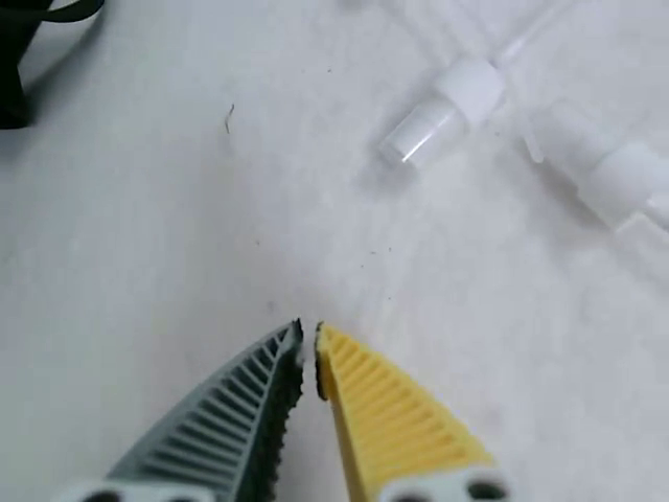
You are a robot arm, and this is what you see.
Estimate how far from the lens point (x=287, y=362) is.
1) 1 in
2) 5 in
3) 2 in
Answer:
2
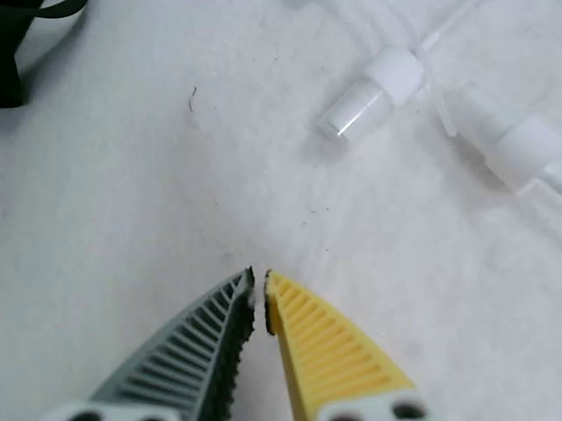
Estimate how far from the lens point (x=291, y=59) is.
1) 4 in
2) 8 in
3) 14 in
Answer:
2
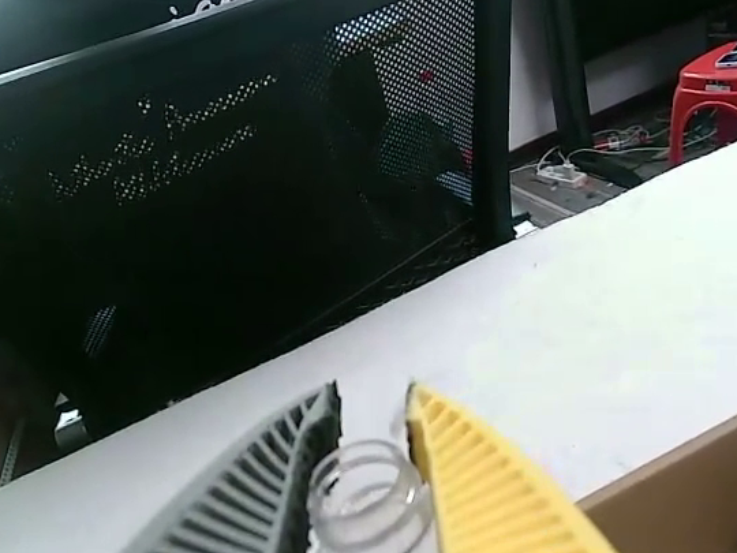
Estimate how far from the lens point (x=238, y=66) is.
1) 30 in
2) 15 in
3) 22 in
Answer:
2
